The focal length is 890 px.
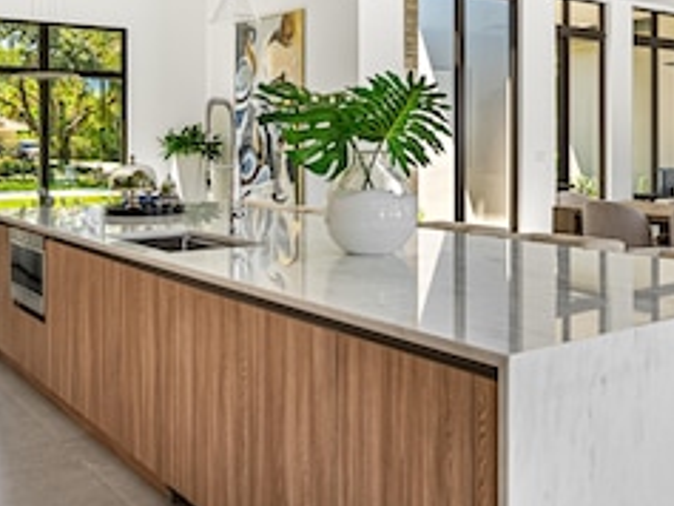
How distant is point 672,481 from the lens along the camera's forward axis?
194cm

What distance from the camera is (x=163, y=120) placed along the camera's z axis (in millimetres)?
9612

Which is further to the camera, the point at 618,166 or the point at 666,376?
the point at 618,166

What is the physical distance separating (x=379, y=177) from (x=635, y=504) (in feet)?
4.68

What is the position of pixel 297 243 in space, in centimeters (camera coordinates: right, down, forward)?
(-14, -5, 333)

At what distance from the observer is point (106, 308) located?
11.2 feet

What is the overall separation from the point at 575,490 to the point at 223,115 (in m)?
7.83

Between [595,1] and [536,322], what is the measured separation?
10.7 m

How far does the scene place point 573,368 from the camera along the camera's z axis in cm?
170

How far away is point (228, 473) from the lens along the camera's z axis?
2.58 meters

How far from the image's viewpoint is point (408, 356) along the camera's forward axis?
1837 millimetres

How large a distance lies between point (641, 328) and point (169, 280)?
155cm

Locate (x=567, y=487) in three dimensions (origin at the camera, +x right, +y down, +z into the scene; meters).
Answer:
(0.44, 0.43, 1.74)

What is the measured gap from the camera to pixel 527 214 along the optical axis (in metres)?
8.81

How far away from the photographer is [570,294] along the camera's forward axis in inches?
85.8

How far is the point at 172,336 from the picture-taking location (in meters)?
2.86

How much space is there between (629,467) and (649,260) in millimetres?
1095

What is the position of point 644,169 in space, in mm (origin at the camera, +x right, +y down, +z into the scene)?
(4412, -1228, 12562)

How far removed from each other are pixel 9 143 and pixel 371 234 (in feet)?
22.8
